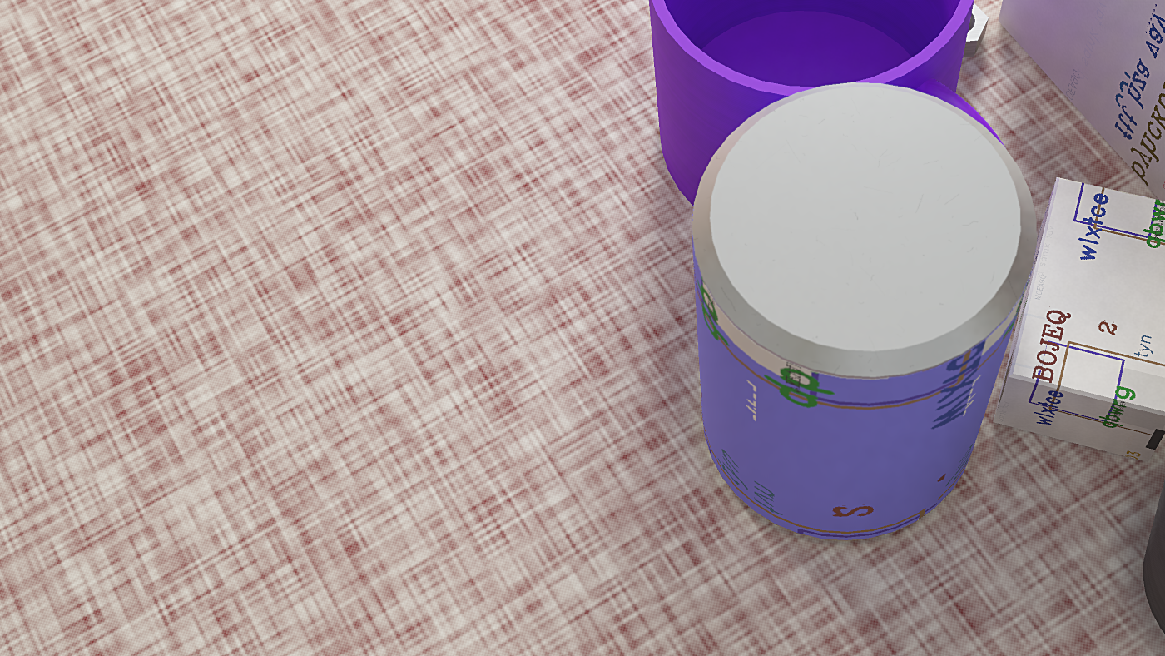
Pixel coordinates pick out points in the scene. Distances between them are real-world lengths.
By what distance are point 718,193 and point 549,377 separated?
121 mm

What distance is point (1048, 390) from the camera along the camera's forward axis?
1.350ft

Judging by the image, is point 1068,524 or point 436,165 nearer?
point 1068,524

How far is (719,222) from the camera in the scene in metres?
0.348

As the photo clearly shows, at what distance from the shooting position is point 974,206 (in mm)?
344

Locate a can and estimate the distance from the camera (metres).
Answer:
(855,303), 0.336 metres

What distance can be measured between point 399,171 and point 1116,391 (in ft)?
0.719

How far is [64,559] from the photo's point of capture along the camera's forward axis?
1.460 ft

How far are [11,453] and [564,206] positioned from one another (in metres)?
0.176

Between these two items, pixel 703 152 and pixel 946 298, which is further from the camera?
pixel 703 152

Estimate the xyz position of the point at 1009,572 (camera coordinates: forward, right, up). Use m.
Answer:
(0.419, 0.112, -0.064)

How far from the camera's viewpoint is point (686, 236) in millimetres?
474

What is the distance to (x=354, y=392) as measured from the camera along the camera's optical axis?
0.460 meters

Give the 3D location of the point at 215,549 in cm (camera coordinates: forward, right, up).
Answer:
(44.2, -10.1, -6.1)

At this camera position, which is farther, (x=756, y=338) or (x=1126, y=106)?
(x=1126, y=106)

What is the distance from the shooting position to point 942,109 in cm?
35.6

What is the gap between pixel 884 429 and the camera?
0.358m

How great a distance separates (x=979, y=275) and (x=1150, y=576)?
0.115 m
